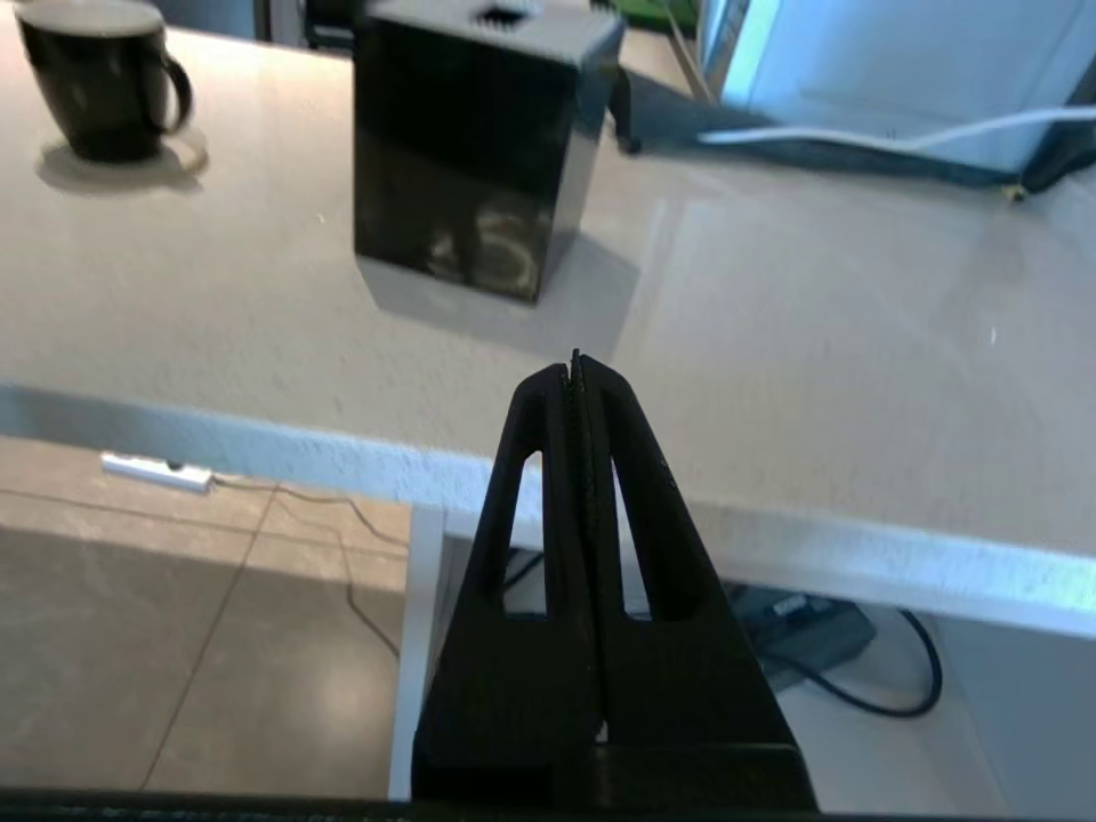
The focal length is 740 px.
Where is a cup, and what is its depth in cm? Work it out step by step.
Position in the image: (99, 58)
Edge pixels: (45, 97), (165, 49)
Size in pixels = sqrt((165 - 45)**2 + (97 - 49)**2) = 129 px
True size ~ 8.5 cm
Distance = focal length * true size / size in pixels = 740 * 8.5 / 129 = 48.8 cm
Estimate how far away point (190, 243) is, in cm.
46.0
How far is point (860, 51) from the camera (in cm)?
65.6
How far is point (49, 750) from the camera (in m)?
1.097
